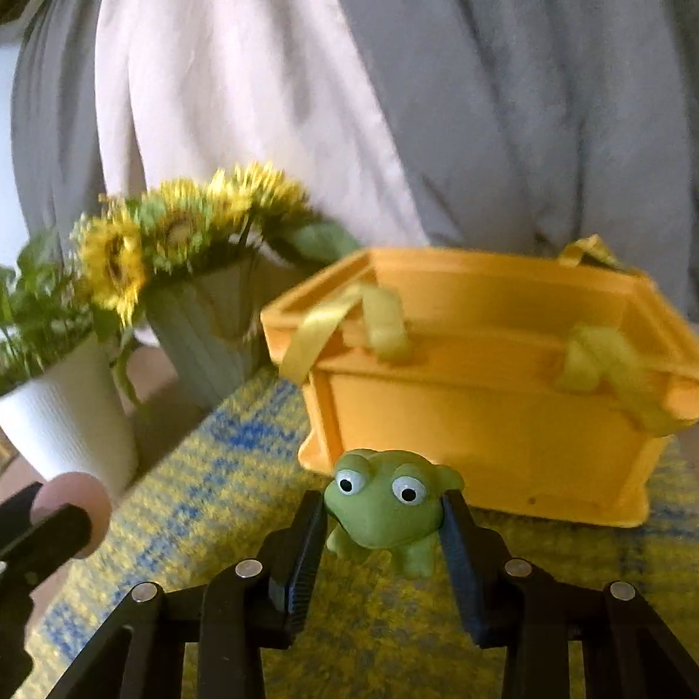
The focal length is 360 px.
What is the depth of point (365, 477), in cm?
10.5
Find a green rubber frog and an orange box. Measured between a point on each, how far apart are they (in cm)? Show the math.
Green rubber frog: at (388, 510), depth ~ 10.1 cm
Orange box: at (482, 440), depth ~ 22.9 cm
Offset in the image plane ~ 6.4 cm
Depth offset = 22.9 - 10.1 = 12.8 cm
Straight-line distance = sqrt(offset in the image plane**2 + depth offset**2) = sqrt(6.4**2 + 12.8**2) = 14.3 cm
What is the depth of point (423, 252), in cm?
33.3
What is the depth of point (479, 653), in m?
0.169
